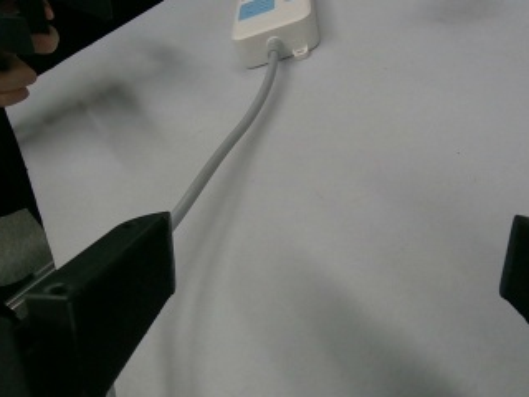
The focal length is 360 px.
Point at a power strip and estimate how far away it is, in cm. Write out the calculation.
Pixel: (281, 20)
Edge pixels: (233, 33), (318, 33)
Span in the image = 318 − 233 = 85 px
Actual span ≈ 7.0 cm
Distance = focal length × actual span ÷ span in the image = 360 × 7.0 ÷ 85 = 29.6 cm
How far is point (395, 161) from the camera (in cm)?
19.8
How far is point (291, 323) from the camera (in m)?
0.161
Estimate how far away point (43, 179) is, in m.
0.309
